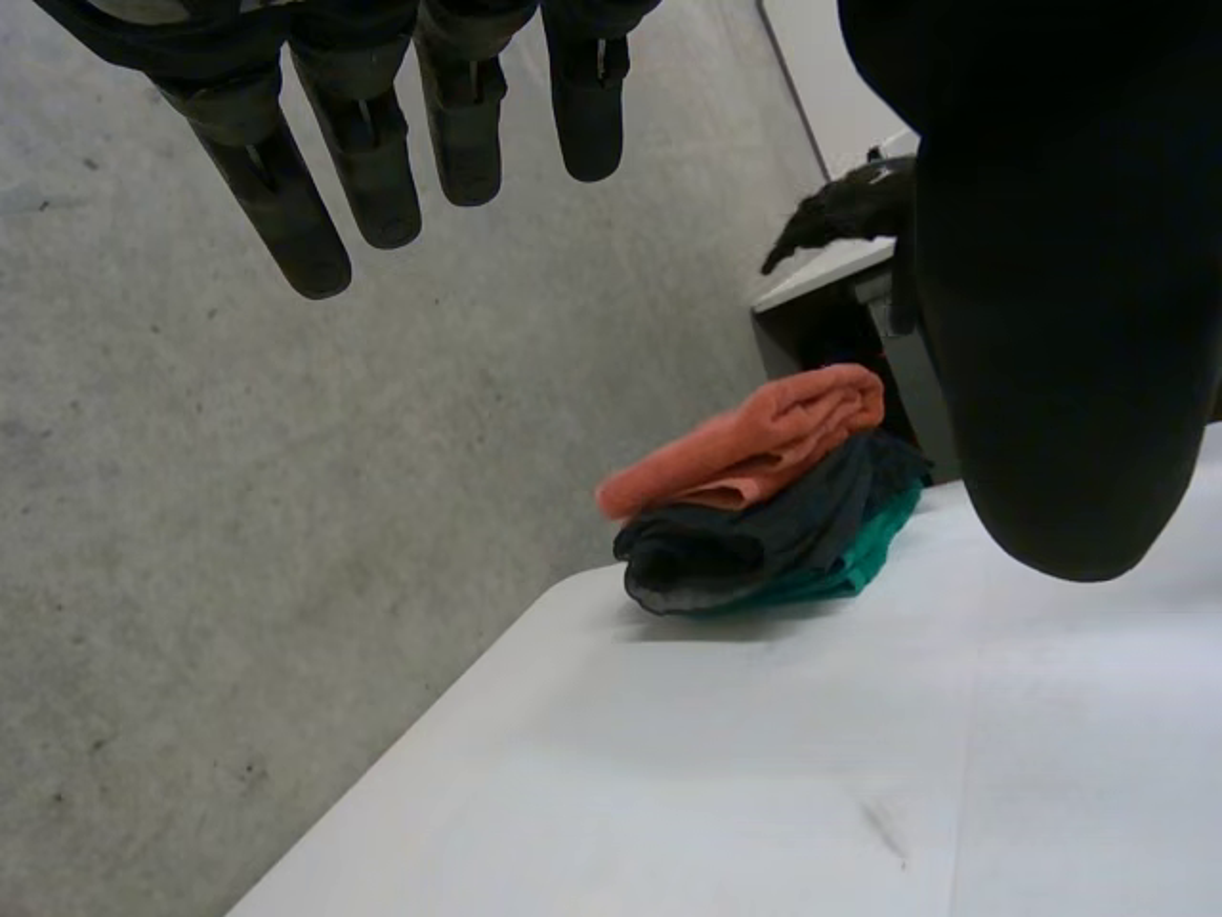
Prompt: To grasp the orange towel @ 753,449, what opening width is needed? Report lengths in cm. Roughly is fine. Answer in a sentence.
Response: The real width of the orange towel @ 753,449 is roughly 7 cm.

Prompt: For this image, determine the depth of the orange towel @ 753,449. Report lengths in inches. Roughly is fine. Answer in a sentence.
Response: From the viewpoint of this photo, the orange towel @ 753,449 is 23 in away.

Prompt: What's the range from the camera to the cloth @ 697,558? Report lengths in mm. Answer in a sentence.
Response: Looking through the camera, the cloth @ 697,558 is about 605 mm away.

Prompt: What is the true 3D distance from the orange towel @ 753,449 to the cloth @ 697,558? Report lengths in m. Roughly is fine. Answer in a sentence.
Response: distance from the orange towel @ 753,449 to the cloth @ 697,558 is roughly 0.10 m

